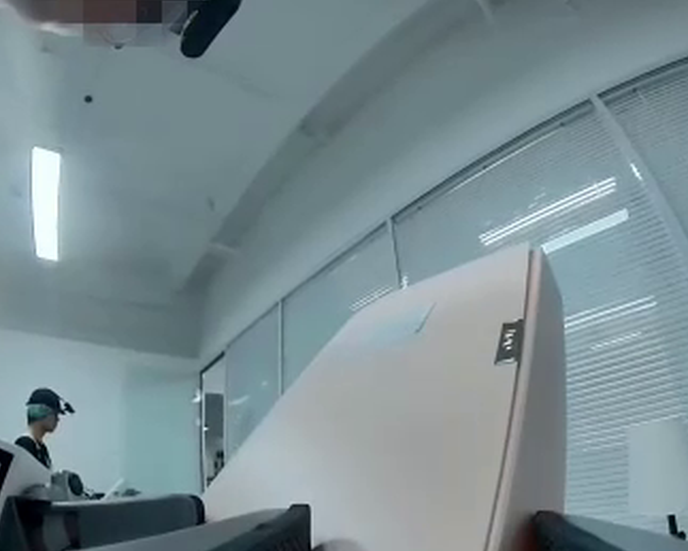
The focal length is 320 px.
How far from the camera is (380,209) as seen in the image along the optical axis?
1785 millimetres

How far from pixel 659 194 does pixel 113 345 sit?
14.985 feet

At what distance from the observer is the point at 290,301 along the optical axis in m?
2.280

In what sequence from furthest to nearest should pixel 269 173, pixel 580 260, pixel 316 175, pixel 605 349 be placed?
pixel 269 173, pixel 316 175, pixel 580 260, pixel 605 349

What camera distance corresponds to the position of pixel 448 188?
4.840 feet

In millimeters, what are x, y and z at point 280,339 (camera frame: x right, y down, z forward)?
(-455, 434, 2242)

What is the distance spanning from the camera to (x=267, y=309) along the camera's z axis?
2.514 metres

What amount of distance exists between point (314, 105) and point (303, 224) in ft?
2.728

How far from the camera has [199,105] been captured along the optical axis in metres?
2.166

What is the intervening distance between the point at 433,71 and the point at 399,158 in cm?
65.0

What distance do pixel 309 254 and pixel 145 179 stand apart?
5.424ft

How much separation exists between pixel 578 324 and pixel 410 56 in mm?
2057

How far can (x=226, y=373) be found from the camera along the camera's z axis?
9.499 feet

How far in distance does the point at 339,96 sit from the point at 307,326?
1640 mm

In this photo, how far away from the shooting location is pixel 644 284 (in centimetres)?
70.9

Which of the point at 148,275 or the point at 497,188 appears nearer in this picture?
the point at 497,188

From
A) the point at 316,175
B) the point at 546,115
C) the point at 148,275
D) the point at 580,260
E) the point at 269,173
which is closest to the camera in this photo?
the point at 580,260

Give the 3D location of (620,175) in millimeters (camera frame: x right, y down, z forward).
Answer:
(917, -403, 867)

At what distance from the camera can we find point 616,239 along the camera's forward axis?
0.819m

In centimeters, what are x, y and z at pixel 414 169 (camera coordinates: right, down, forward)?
(35.3, -57.1, 168.2)

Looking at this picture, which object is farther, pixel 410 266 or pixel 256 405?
pixel 256 405

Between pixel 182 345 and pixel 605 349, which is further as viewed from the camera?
pixel 182 345

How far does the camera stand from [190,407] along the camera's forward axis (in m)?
3.394
